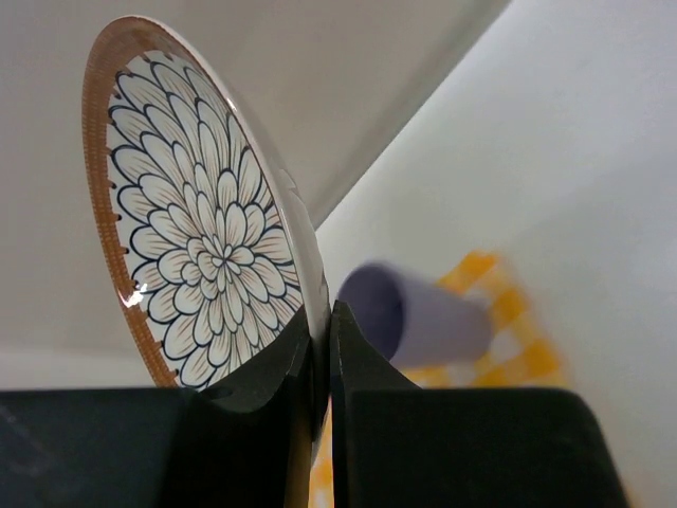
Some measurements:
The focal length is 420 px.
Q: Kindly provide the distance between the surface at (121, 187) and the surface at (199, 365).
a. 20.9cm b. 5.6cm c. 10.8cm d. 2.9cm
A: c
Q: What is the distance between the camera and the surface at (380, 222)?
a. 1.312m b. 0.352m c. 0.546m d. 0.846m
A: c
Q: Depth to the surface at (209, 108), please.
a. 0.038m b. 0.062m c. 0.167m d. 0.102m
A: c
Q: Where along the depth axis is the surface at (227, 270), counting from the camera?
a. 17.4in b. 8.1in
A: b
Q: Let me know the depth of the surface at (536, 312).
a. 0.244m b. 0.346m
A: b
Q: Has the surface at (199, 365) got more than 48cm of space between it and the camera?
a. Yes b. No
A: b
